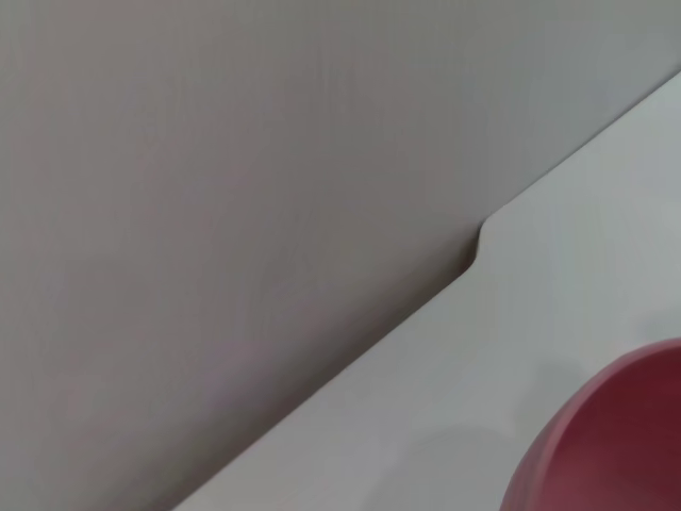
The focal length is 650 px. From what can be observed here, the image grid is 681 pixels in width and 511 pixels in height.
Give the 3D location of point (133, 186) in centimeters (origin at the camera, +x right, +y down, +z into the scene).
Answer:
(-7.8, -2.8, 25.6)

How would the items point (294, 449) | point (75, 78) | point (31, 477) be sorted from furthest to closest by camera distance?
1. point (294, 449)
2. point (31, 477)
3. point (75, 78)

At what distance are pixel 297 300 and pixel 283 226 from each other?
0.199 feet

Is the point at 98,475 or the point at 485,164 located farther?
the point at 485,164

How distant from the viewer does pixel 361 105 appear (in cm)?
33.0

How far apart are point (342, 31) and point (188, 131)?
8.6 centimetres

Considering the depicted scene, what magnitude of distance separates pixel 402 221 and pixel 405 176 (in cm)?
3.7

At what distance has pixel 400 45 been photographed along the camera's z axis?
0.33 meters

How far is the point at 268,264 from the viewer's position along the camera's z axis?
1.126 ft

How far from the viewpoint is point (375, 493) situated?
1.146 ft

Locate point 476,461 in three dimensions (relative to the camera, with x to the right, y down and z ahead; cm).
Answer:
(7.9, 11.2, 36.0)

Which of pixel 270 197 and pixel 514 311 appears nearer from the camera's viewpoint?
pixel 270 197

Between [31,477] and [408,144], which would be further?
[408,144]

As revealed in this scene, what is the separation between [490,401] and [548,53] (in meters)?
0.24

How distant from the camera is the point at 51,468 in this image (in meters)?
0.30

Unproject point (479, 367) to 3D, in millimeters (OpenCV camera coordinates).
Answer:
(91, 68, 405)

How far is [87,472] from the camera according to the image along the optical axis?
32.4cm

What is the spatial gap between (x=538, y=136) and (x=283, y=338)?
0.854 feet

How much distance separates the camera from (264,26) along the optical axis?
0.857 feet

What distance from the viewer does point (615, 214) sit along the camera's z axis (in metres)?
0.51

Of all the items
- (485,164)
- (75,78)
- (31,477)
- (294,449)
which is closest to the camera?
(75,78)

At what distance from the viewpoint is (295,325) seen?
0.39 m

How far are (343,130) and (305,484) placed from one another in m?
0.19
